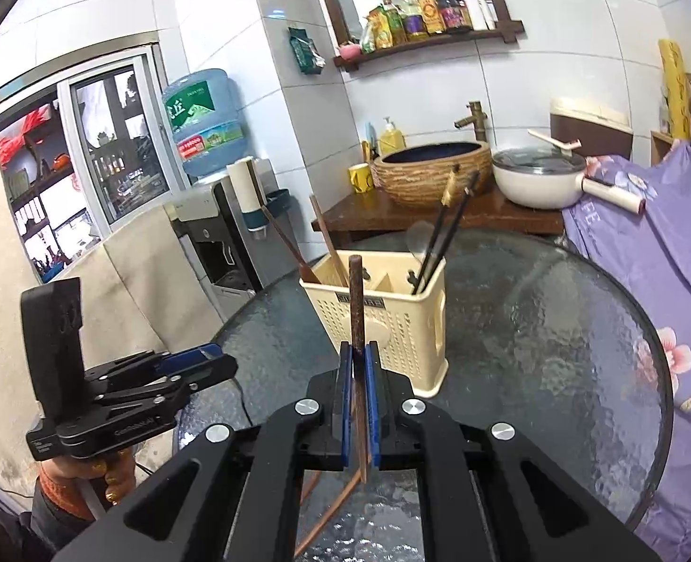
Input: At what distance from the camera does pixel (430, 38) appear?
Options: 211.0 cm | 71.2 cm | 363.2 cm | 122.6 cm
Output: 71.2 cm
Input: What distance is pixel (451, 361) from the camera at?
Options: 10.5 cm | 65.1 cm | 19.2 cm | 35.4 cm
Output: 35.4 cm
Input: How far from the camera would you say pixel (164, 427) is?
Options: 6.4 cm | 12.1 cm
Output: 12.1 cm
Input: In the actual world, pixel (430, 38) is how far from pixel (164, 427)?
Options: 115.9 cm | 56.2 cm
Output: 115.9 cm
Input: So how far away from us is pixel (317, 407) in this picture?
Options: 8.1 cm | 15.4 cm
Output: 8.1 cm
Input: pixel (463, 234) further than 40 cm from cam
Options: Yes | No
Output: Yes
